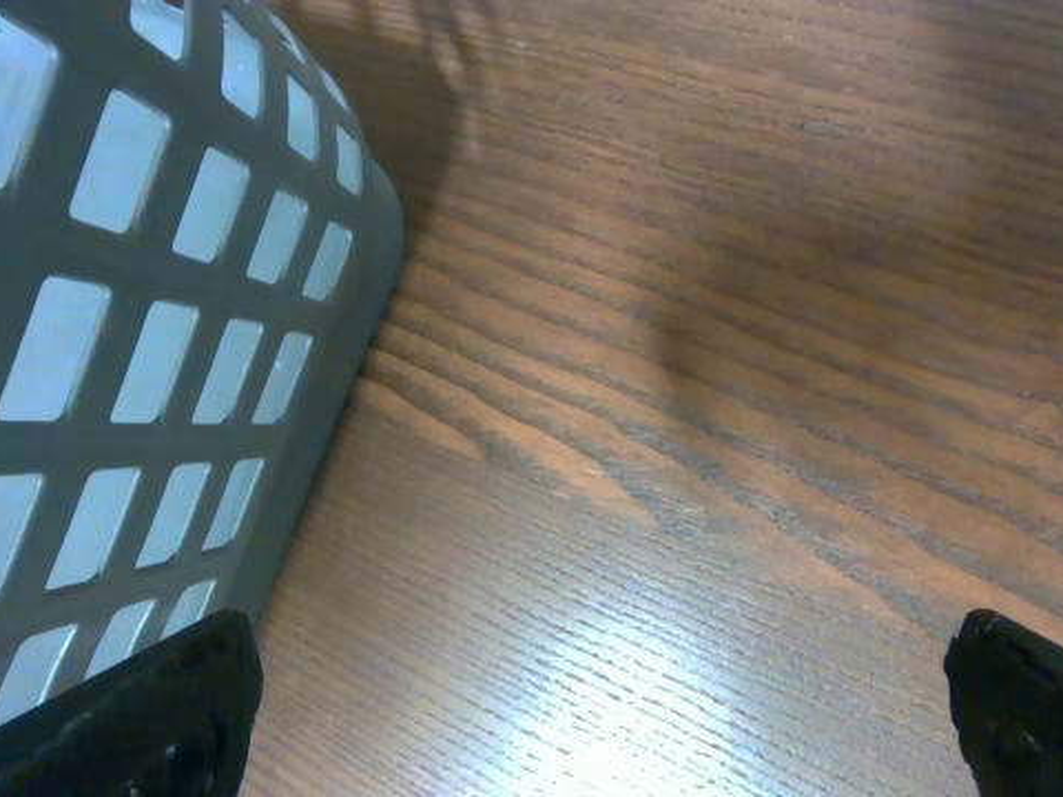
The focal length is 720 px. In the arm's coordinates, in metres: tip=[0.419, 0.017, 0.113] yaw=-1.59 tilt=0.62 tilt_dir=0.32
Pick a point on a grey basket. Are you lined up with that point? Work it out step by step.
Grey basket: at (140, 206)
Going straight down, the gripper lands at: (682, 565)
Error right in the image ≈ -0.078 m
Error up in the image ≈ 0.069 m
Image right, in the arm's axes = (cos(yaw), sin(yaw)) = (cos(-1.59), sin(-1.59)) = (-0.019, -1.000)
Image up, in the arm's axes = (-sin(yaw), cos(yaw)) = (1.000, -0.019)
Move = error right × image right + error up × image up = -0.078 × (-0.019, -1.000) + 0.069 × (1.000, -0.019) = (0.070, 0.077) m
Goal = tip + move = (0.419, 0.017) + (0.070, 0.077) = (0.489, 0.094) m
Distance to move = √(0.070² + 0.077²) = 0.104 m
Lined up (within 0.02 m)? 0.104 ≥ 0.02, so no
